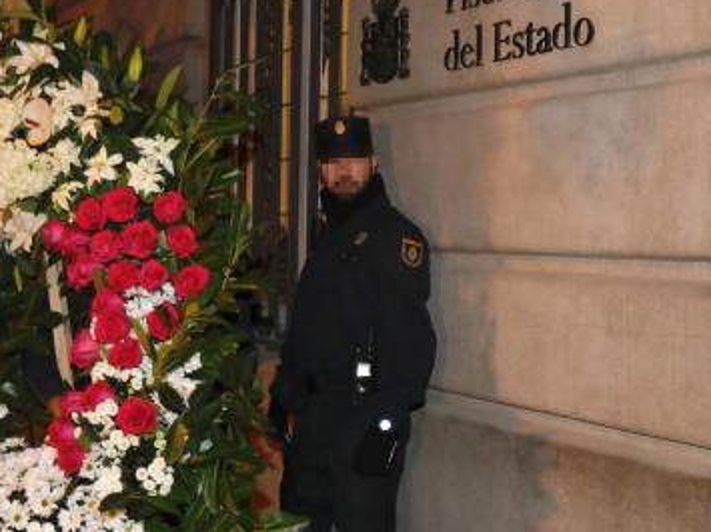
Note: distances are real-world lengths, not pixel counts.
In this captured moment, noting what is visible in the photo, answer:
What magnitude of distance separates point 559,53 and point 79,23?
1.68 m

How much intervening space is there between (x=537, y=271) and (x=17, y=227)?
6.50ft

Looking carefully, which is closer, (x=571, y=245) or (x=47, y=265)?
(x=47, y=265)

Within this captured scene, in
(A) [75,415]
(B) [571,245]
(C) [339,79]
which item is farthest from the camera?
(C) [339,79]

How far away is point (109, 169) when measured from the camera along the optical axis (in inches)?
155

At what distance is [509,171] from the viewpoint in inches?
209

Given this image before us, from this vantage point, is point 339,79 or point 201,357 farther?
point 339,79

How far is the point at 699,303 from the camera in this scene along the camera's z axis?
4.25 metres

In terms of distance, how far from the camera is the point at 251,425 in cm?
409

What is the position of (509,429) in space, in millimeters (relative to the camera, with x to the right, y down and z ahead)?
(574, 609, 5210)

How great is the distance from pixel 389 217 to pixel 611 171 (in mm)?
1084

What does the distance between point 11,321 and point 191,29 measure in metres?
5.35

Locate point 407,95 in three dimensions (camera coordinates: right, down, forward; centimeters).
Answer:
(22, -73, 605)

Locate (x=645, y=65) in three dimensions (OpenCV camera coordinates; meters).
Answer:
(0.95, -0.66, 4.55)

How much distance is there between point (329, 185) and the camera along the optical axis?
5.67 metres

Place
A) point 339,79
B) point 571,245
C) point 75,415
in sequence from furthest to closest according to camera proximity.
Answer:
point 339,79
point 571,245
point 75,415

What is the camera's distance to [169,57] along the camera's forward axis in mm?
9451

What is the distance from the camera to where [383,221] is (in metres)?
5.48

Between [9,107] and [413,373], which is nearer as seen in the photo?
[9,107]

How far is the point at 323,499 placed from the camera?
5508 mm

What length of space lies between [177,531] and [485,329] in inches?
73.1

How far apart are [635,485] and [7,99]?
2.24m

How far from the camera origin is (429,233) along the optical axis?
5.86m
